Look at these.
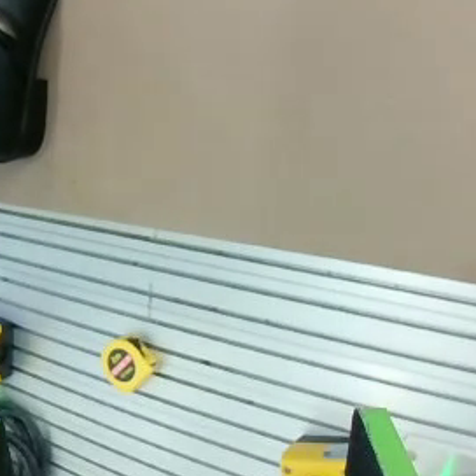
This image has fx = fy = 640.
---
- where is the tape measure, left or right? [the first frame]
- Left
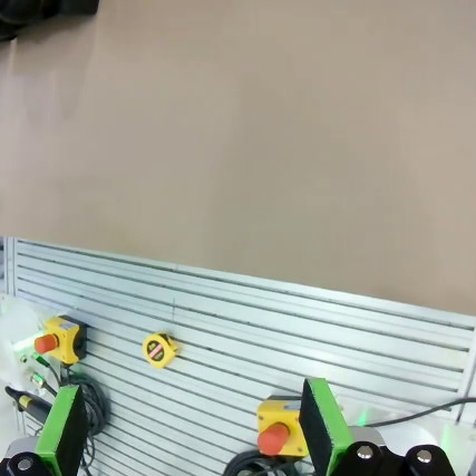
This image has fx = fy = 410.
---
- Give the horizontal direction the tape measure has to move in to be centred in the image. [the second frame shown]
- Right
